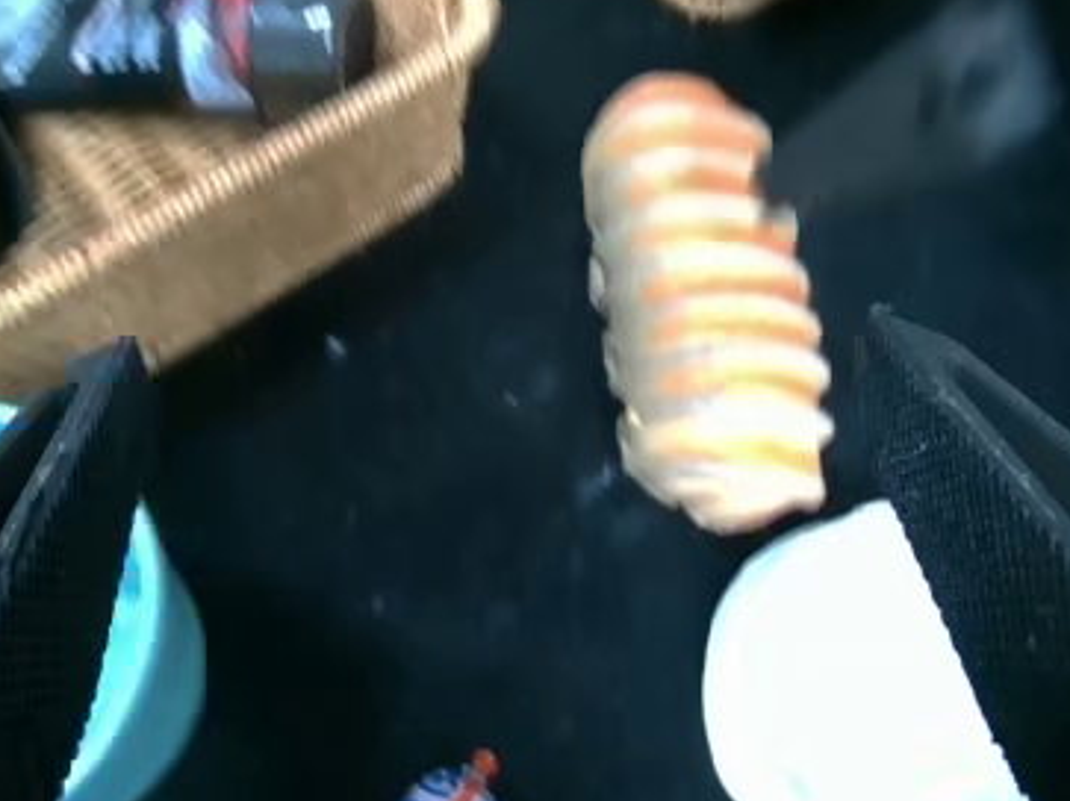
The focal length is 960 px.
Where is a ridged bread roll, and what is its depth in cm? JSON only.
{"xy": [700, 281], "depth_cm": 26.6}
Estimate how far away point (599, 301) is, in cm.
29.8
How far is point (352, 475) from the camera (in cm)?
27.9
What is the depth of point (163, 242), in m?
0.240
